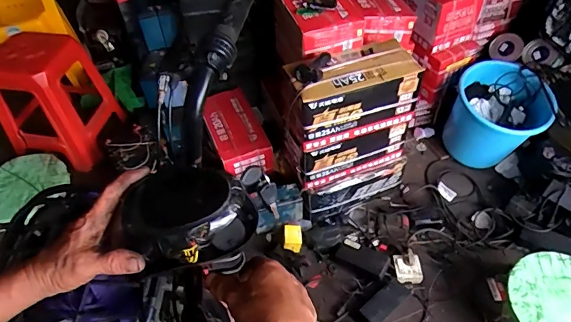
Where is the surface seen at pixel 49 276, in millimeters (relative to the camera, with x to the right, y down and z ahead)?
(-227, 111, 407)

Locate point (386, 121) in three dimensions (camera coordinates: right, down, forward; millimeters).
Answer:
(315, -121, 1314)

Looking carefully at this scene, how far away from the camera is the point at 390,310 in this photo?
4.233ft

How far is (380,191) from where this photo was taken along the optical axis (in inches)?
61.49

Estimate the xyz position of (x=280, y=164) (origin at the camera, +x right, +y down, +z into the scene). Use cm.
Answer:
(-1.9, 1.1, 158.0)

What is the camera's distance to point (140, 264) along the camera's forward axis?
16.00 inches

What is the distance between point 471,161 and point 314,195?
0.67 meters

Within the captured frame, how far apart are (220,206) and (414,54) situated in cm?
130.3

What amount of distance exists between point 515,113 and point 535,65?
18.2 cm

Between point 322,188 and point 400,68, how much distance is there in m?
0.47

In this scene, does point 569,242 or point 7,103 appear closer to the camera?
point 569,242

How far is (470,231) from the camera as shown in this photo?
1.46 metres

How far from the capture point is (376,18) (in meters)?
1.38

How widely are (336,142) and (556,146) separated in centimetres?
78.3

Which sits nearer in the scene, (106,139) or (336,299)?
(336,299)

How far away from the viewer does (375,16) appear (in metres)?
1.38

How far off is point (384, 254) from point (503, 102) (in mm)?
731

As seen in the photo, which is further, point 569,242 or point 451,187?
point 451,187

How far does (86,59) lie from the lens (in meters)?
1.56

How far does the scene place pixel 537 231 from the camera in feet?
4.57

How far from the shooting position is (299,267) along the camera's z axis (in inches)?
55.88
